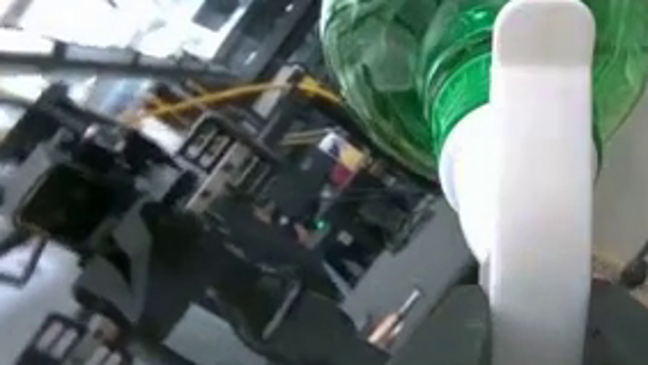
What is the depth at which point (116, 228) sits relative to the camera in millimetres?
454

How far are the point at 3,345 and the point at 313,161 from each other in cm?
347.2

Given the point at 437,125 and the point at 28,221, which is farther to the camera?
the point at 28,221

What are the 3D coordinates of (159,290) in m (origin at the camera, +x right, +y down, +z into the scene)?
(-0.084, 0.057, 0.414)

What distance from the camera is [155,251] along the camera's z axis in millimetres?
425

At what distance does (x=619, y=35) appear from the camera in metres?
0.161

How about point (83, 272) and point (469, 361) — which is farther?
point (83, 272)

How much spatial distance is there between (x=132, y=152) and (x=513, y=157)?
0.426 meters

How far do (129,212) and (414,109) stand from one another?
0.302 m

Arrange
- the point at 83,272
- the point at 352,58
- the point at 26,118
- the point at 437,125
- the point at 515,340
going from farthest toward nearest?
the point at 26,118 → the point at 83,272 → the point at 352,58 → the point at 437,125 → the point at 515,340

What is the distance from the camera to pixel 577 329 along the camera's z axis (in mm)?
96

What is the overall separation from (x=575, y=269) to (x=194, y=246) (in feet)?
1.182

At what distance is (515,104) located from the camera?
10.1 centimetres

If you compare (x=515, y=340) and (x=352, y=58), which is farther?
(x=352, y=58)

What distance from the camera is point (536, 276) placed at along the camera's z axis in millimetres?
97

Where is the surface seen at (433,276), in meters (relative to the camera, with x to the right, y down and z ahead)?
(0.179, 0.152, 1.188)

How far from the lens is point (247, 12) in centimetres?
537.4

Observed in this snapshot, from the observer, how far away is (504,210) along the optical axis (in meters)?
0.099

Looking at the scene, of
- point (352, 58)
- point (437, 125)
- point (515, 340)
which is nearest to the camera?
point (515, 340)

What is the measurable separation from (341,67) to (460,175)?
0.207 feet

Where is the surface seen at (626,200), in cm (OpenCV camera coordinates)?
(135.5, 8.3, 315.8)

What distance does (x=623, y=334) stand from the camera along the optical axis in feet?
0.267
